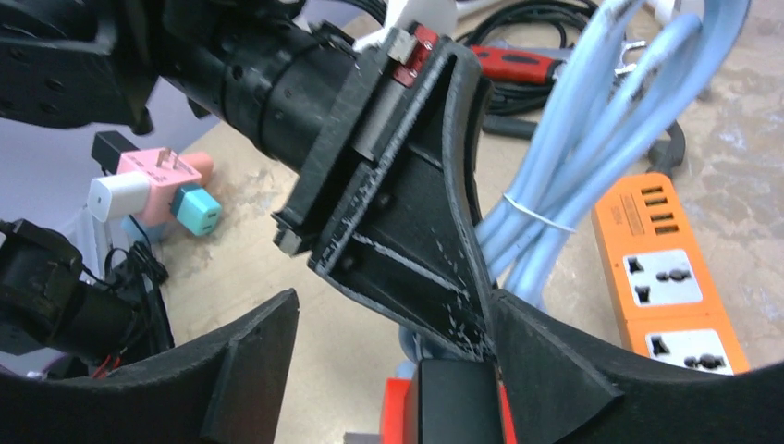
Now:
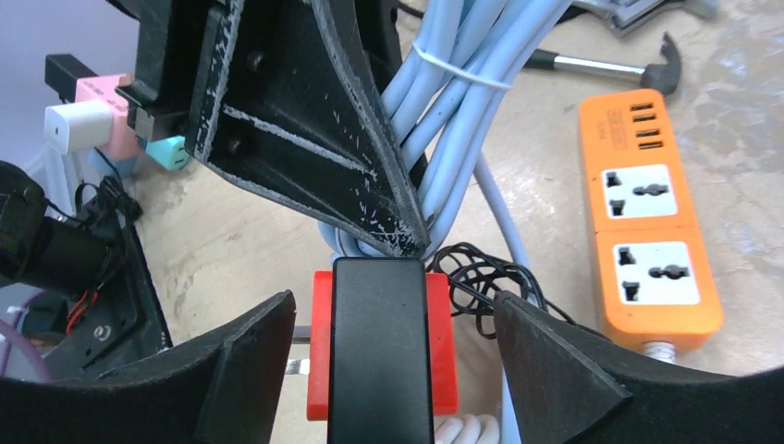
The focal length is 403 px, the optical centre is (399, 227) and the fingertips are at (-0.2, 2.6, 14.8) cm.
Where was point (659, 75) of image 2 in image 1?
[665, 150]
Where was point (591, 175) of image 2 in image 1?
[612, 261]
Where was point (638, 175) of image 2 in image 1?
[659, 260]
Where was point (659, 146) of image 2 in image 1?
[675, 230]
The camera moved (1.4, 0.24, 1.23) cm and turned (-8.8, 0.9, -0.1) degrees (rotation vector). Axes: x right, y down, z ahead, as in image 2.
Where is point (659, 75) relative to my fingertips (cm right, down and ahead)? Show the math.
Same point in image 1: (665, 150)
Lens distortion: small
With the camera's turn undone = (665, 150) rotated by (8.8, -0.9, 0.1) degrees = (667, 85)
Shift in y = 85 - 75 = 10 px
Pixels from centre = 85 - 227 = -142 px
Depth = (focal length * move down - pixels from centre * move ahead) / shift = (403 * 0.24 - (-142) * 1.23) / 10 = (96.72 - (-174.66)) / 10 = 271.38 / 10 = 27.1 cm
Right of the camera ~ 17.7 cm
Down from the camera ~ -10.4 cm
From the fingertips = (right, down, depth) - fingertips = (17.7, -10.4, 27.1) - (-0.2, 2.6, 14.8) = (17.9, -13.0, 12.3) cm
Would the fingertips close on that exact spot? no
